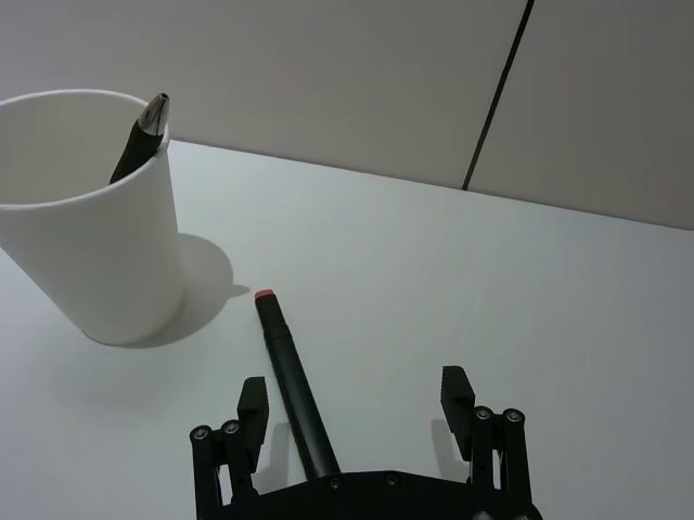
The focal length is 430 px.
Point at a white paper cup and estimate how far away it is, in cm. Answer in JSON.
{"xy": [94, 243], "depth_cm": 17.4}
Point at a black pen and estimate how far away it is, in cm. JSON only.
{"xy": [145, 138], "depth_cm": 16.8}
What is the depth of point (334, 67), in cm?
30.5
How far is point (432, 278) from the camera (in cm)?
29.8
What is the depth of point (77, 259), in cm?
17.7
